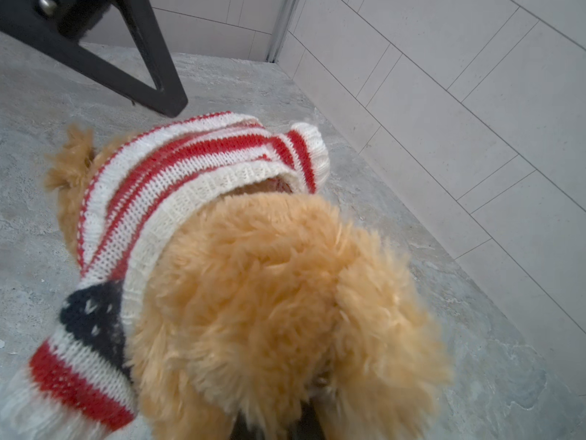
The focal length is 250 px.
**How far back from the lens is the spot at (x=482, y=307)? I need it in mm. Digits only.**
524

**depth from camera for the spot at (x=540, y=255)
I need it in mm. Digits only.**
510

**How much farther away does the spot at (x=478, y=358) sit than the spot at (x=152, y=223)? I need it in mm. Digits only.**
354

